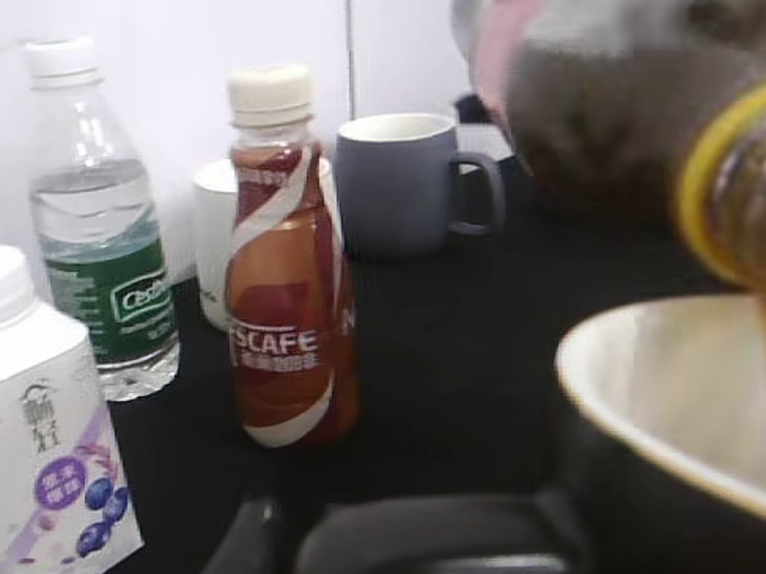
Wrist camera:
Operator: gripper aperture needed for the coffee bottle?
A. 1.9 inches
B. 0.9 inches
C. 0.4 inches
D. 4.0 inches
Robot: A.
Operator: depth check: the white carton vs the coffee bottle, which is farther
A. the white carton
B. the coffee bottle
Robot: B.
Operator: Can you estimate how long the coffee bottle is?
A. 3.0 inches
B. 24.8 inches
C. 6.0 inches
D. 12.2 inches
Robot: C.
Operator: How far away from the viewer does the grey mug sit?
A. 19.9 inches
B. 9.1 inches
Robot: A.
